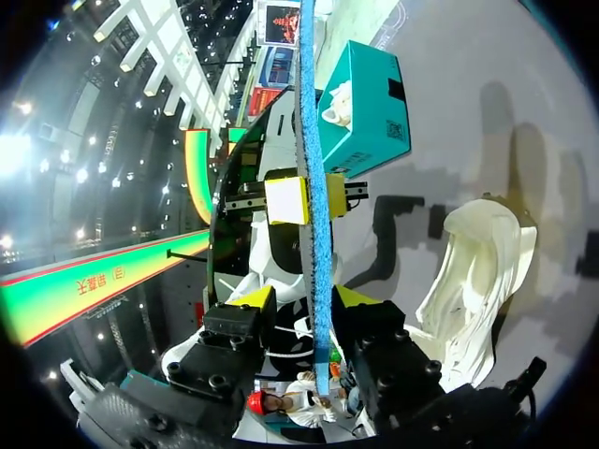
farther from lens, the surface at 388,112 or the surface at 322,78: the surface at 322,78
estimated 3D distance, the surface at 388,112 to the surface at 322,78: 5.07 m
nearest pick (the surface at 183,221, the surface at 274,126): the surface at 274,126
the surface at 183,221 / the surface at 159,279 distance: 2.34 m
